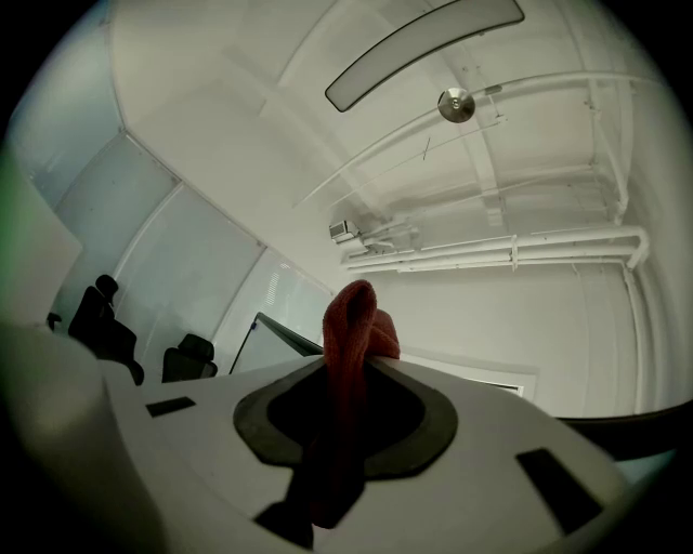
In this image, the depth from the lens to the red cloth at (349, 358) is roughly 0.09 m.
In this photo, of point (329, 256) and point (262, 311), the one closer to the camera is point (262, 311).
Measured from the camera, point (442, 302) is 1.63 m away.
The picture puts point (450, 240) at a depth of 1.89 m.
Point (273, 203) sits 1.85 m from the camera.
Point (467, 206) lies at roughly 1.79 m from the camera.
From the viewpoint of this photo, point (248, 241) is 1.67 m away.
